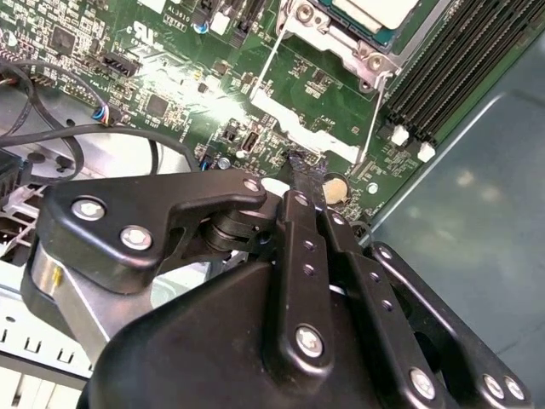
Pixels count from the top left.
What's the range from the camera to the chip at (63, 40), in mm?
184
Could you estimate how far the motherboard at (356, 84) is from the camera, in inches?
7.6
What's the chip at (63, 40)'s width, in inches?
0.5
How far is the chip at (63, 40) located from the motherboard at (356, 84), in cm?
16.5
